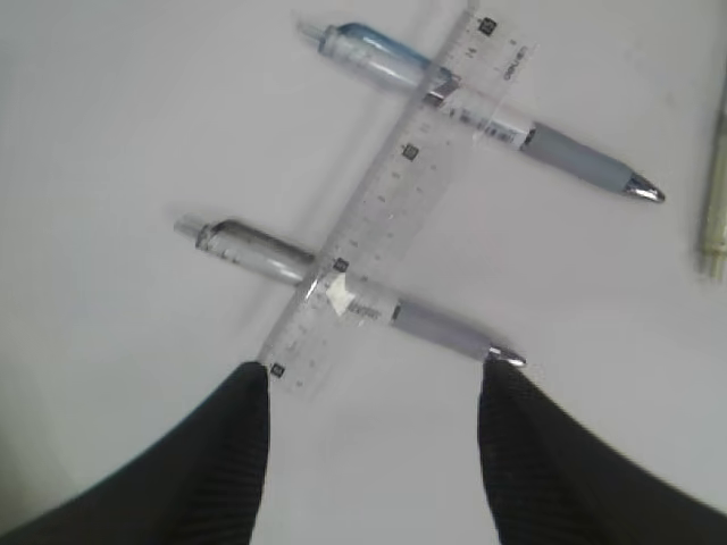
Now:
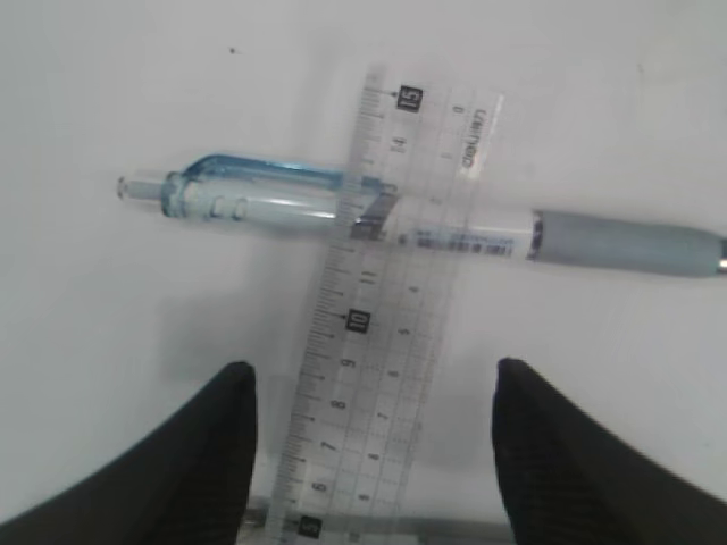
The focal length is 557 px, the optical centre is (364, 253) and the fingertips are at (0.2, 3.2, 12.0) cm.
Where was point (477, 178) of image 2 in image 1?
[508, 89]
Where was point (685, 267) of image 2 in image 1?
[606, 182]
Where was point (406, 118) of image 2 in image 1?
[480, 37]
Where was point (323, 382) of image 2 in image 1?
[377, 182]
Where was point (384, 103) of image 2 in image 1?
[472, 24]
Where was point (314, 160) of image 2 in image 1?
[417, 46]
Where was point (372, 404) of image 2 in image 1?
[400, 205]
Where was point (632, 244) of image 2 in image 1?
[580, 158]
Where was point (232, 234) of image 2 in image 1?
[351, 77]
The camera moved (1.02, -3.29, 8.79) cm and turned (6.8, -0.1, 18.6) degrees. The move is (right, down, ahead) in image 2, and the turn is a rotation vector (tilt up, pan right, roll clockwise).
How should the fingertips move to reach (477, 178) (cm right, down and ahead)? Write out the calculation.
Same point in image 1: (508, 89)
Lens distortion: small
With the camera's turn undone = (508, 89) rotated by (-6.8, 0.1, -18.6) degrees = (457, 122)
Parallax in y = 122 − 178 = -56 px
Pixels from centre = 122 − 253 = -131 px
Depth = (focal length × move down − pixels from centre × move ahead) ÷ parallax = (557 × (-3.29) − (-131) × 8.79) ÷ (-56) = (-1832.53 − (-1151.49)) ÷ (-56) = -681.04 ÷ (-56) = 12.2 cm
Right of the camera = (x − centre x) × depth ÷ focal length = (477 − 364) × 12.2 ÷ 557 = 2.5 cm
Down from the camera = (y − centre y) × depth ÷ focal length = (178 − 253) × 12.2 ÷ 557 = -1.6 cm
Offset = (right, down, depth) − fingertips = (2.5, -1.6, 12.2) − (0.2, 3.2, 12.0) = (2.3, -4.8, 0.2) cm
Would the fingertips close on that exact spot? no
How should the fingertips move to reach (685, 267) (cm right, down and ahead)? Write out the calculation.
Same point in image 1: (606, 182)
Lens distortion: small
With the camera's turn undone = (606, 182) rotated by (-6.8, 0.1, -18.6) degrees = (579, 175)
Parallax in x = 579 − 685 = -106 px
Pixels from centre = 579 − 364 = 215 px
Depth = (focal length × move right − pixels from centre × move ahead) ÷ parallax = (557 × 1.02 − 215 × 8.79) ÷ (-106) = (568.14 − 1889.85) ÷ (-106) = -1321.71 ÷ (-106) = 12.5 cm
Right of the camera = (x − centre x) × depth ÷ focal length = (685 − 364) × 12.5 ÷ 557 = 7.2 cm
Down from the camera = (y − centre y) × depth ÷ focal length = (267 − 253) × 12.5 ÷ 557 = 0.3 cm
Offset = (right, down, depth) − fingertips = (7.2, 0.3, 12.5) − (0.2, 3.2, 12.0) = (7.0, -2.9, 0.5) cm
Would the fingertips close on that exact spot? no
